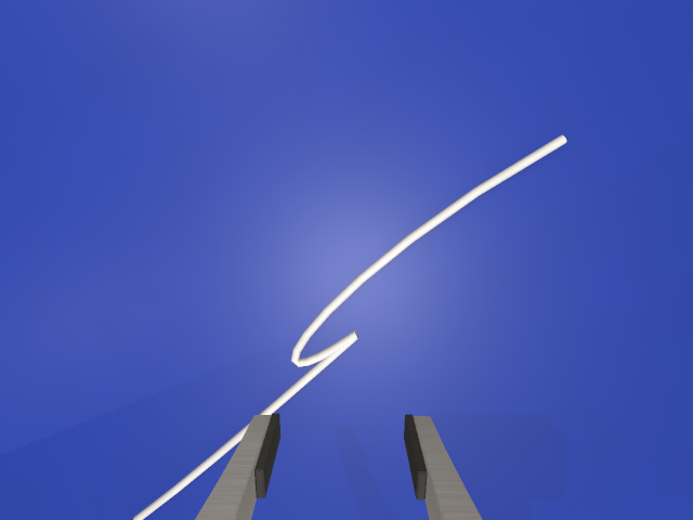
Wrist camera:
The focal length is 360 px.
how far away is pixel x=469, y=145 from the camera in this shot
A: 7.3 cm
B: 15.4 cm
B
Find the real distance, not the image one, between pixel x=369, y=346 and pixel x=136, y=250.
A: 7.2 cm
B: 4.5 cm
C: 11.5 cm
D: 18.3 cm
C
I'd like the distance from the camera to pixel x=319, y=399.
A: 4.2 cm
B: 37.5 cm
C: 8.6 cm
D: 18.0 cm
D
